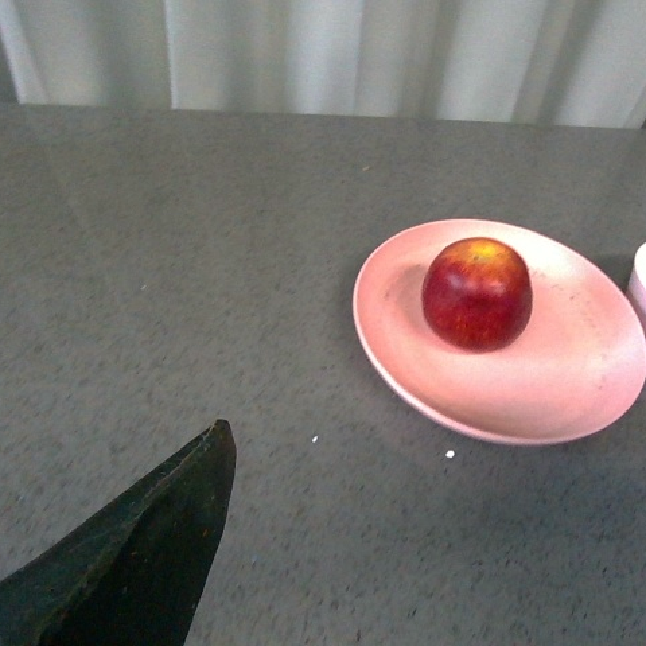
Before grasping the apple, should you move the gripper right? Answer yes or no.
Yes.
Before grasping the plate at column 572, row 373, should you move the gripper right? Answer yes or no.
Yes.
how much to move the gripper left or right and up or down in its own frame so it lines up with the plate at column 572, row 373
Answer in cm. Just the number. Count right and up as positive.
(12.1, -15.5)
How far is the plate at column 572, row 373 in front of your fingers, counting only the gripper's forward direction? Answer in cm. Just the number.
24.8
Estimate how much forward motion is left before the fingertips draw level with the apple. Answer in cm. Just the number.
24.2
